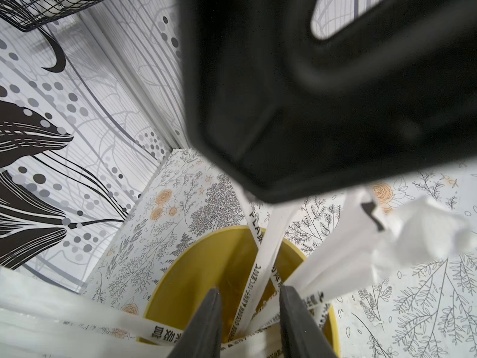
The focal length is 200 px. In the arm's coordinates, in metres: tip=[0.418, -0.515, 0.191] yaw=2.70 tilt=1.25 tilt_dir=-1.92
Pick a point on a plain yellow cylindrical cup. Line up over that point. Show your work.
Plain yellow cylindrical cup: at (215, 262)
Spot straight below the gripper: (296, 347)
Gap right in the image ≈ -0.039 m
Gap up in the image ≈ 0.037 m
Image right, in the arm's axes = (cos(yaw), sin(yaw)) = (cos(2.70), sin(2.70)) = (-0.904, 0.427)
Image up, in the arm's axes = (-sin(yaw), cos(yaw)) = (-0.427, -0.904)
Move = gap right × image right + gap up × image up = -0.039 × (-0.904, 0.427) + 0.037 × (-0.427, -0.904) = (0.019, -0.050) m
Target = tip + move = (0.418, -0.515) + (0.019, -0.050) = (0.437, -0.565) m
Length of the move = √(0.019² + (-0.050)²) = 0.053 m
Already lined up (within 0.02 m)? 0.053 ≥ 0.02, so no
